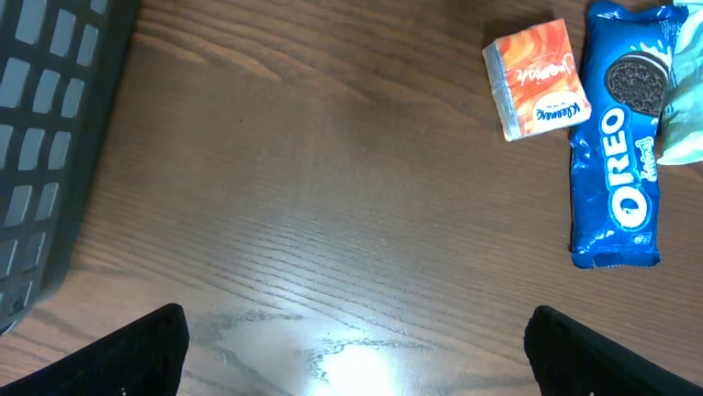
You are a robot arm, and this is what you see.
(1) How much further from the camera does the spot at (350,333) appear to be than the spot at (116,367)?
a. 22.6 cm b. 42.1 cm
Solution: a.
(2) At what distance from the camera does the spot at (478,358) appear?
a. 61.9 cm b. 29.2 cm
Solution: b.
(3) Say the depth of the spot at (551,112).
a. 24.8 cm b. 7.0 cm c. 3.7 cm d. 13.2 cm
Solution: a.
